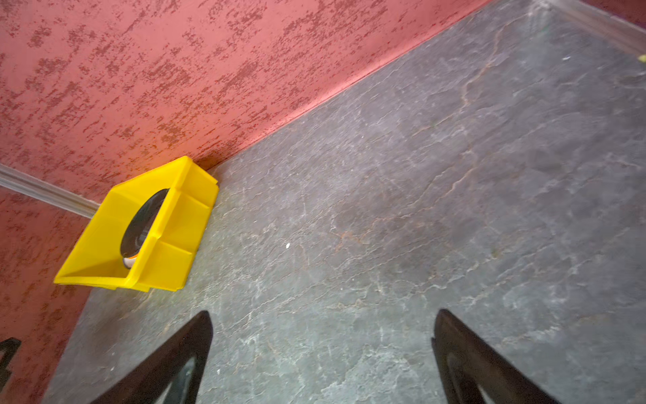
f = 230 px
The estimated depth of the spot at x=457, y=189 from the camera is 26.7 centimetres.
Between the spot at x=252, y=226 and the spot at x=441, y=112, the one closer to the camera is the spot at x=441, y=112.
The distance of the spot at x=252, y=226 from the spot at x=566, y=116 is about 44.7 centimetres.
From the spot at x=130, y=142 to the spot at x=441, y=112 it is 68.2 centimetres.
The distance from the camera to the spot at x=130, y=142 is 55.9 centimetres.
In camera coordinates, the spot at x=365, y=375 has a depth of 22.6 centimetres.
